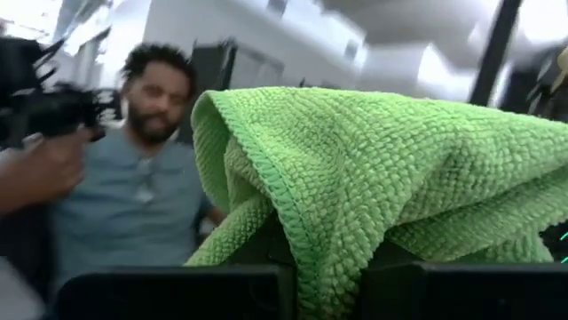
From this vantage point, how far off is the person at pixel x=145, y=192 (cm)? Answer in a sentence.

In this image, the depth of the person at pixel x=145, y=192 is roughly 71.4 centimeters.

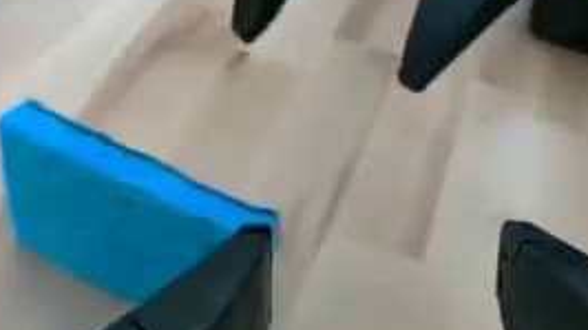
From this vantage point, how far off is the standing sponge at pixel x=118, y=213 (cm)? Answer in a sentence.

In this image, the depth of the standing sponge at pixel x=118, y=213 is roughly 24.4 centimeters.

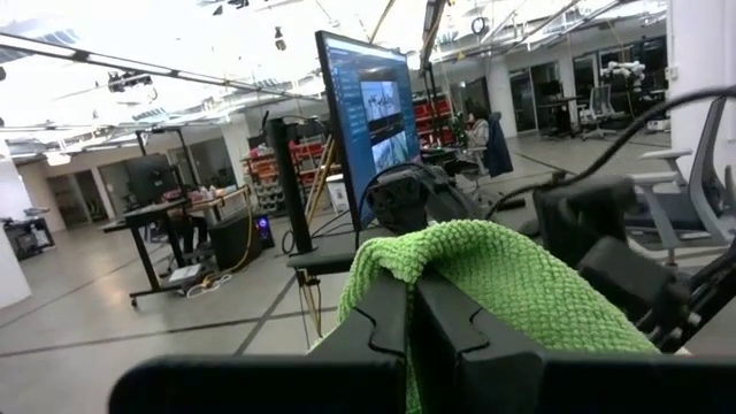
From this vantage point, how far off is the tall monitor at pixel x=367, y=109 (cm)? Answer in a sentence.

In this image, the depth of the tall monitor at pixel x=367, y=109 is roughly 91.8 centimeters.

